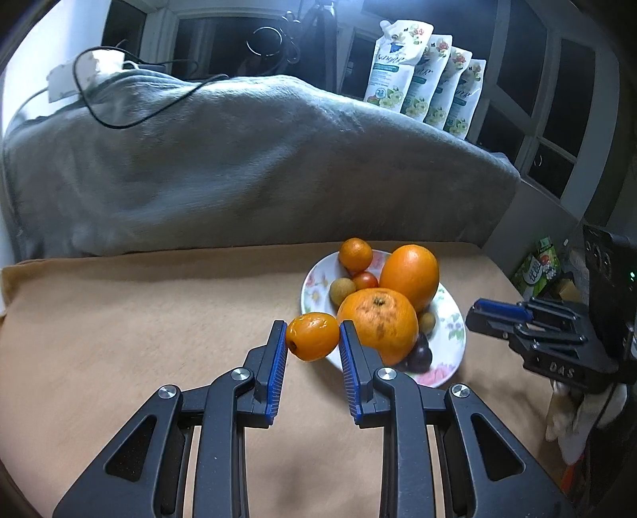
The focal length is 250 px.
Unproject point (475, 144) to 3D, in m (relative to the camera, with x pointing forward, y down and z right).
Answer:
(1.020, -0.667, 0.897)

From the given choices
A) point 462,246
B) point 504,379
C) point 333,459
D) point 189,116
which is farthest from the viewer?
point 462,246

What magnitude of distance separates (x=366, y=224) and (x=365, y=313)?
0.482 ft

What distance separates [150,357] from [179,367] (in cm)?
2.9

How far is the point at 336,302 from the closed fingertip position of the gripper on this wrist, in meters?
0.109

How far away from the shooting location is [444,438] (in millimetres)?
56

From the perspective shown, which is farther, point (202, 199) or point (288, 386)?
point (202, 199)

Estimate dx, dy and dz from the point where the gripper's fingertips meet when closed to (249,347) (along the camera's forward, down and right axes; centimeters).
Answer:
(6.8, 3.6, -5.6)

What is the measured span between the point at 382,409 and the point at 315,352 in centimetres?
4.8

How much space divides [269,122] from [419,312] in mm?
236

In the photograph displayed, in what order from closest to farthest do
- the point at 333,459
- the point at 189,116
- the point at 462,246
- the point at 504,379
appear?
the point at 333,459 < the point at 189,116 < the point at 504,379 < the point at 462,246

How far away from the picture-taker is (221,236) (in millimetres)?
240

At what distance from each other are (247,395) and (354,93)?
1.096 m

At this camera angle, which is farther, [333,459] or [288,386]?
[288,386]

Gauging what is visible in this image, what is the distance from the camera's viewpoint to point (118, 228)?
0.190m

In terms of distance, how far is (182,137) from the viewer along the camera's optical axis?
0.173 meters

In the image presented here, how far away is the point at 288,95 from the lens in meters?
0.185

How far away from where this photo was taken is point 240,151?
7.78 inches

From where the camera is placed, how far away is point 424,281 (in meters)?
0.220

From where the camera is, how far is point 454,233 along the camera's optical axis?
1.220ft

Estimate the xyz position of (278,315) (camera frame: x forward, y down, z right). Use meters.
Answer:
(0.229, 0.048, -0.034)

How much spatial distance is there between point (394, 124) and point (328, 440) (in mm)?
303

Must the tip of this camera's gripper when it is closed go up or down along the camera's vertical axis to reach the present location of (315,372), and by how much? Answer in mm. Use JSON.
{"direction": "down", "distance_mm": 57}

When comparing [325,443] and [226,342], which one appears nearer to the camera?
[325,443]

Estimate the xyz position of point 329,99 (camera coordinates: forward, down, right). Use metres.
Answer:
(0.201, -0.162, 0.015)

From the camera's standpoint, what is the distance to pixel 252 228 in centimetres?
24.3

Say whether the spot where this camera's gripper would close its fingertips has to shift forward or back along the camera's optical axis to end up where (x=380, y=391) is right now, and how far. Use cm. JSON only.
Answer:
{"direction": "back", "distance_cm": 5.7}
